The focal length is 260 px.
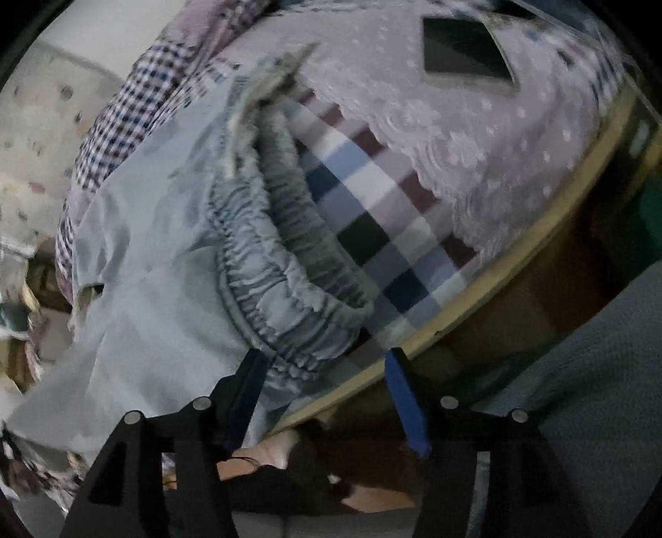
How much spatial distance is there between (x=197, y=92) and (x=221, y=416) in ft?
2.16

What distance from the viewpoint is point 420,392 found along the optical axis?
8.2 cm

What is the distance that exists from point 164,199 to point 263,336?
0.740ft

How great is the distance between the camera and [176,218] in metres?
0.22

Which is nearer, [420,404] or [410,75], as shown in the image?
[420,404]

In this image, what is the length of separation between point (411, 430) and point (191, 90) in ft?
2.58

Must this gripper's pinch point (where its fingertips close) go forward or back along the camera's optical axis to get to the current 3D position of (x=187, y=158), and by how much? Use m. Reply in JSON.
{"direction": "forward", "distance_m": 0.116}

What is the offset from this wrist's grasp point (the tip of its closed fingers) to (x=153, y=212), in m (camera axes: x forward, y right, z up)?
(0.123, -0.215, 0.129)

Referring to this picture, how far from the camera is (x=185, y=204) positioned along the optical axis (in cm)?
21.6

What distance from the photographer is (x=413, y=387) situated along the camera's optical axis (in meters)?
0.09

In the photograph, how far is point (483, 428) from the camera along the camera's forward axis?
61 millimetres

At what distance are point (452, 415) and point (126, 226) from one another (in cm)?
41.3

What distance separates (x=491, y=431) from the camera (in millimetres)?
59

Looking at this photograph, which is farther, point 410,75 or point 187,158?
point 187,158

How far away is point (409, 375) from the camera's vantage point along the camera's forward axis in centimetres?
9.2

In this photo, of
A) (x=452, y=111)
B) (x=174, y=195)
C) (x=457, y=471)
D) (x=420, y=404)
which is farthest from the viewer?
(x=174, y=195)

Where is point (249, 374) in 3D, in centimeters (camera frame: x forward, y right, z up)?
(9.4, -3.1, -3.5)

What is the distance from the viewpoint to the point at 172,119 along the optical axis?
291 millimetres

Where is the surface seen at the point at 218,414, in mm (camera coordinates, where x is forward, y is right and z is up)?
(72, -36, -43)

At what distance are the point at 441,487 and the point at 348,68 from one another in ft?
0.81

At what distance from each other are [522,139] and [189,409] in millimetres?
205

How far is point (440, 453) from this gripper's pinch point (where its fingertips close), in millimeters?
81

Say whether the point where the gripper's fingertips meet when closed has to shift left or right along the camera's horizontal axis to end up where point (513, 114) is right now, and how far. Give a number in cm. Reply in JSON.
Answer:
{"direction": "right", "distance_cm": 10.8}

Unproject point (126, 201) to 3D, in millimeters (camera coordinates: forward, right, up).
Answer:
(285, -309, 131)

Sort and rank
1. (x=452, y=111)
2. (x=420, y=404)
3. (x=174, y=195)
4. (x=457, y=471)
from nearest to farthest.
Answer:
1. (x=457, y=471)
2. (x=420, y=404)
3. (x=452, y=111)
4. (x=174, y=195)

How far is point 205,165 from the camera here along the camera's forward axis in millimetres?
213

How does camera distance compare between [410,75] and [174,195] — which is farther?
[174,195]
